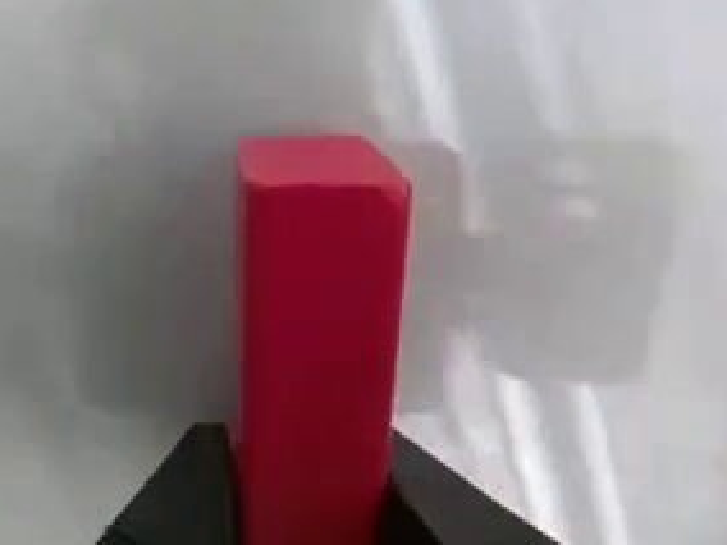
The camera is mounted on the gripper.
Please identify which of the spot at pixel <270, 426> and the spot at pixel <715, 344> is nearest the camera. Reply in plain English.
The spot at pixel <270, 426>, it seems.
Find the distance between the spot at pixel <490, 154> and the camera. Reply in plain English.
Looks like 10.8 centimetres.
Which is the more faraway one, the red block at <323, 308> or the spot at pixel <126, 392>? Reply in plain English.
The spot at pixel <126, 392>.
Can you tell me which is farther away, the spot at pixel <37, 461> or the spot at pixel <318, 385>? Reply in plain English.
The spot at pixel <37, 461> is further.
